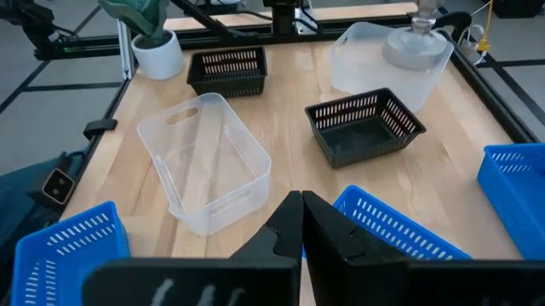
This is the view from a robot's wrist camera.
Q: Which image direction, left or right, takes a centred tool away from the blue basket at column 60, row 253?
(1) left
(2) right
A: 2
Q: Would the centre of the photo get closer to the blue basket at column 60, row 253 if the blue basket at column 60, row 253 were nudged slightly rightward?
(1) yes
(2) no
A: 1
